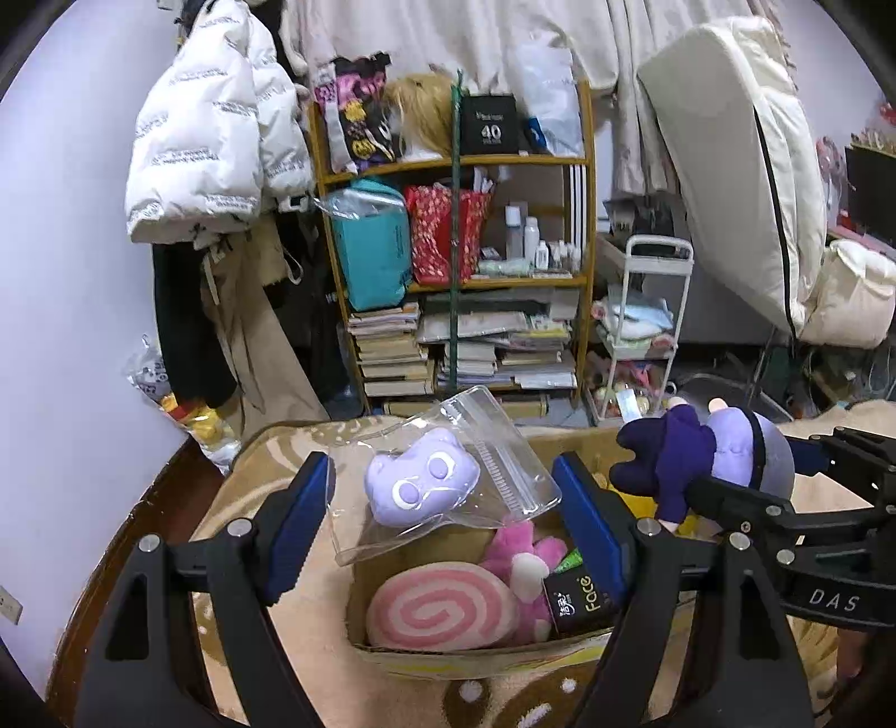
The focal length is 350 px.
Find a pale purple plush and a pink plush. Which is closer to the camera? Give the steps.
Pale purple plush: at (420, 482), depth ≈ 10.3 cm
Pink plush: at (521, 560), depth ≈ 21.3 cm
Comparison: 10.3 < 21.3
Closer to the camera: pale purple plush
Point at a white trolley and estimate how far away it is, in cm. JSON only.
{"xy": [644, 336], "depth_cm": 75.2}
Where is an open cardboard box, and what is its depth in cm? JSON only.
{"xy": [476, 656], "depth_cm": 11.2}
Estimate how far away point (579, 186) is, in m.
0.885
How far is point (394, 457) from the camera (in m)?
0.111
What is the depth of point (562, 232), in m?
0.999
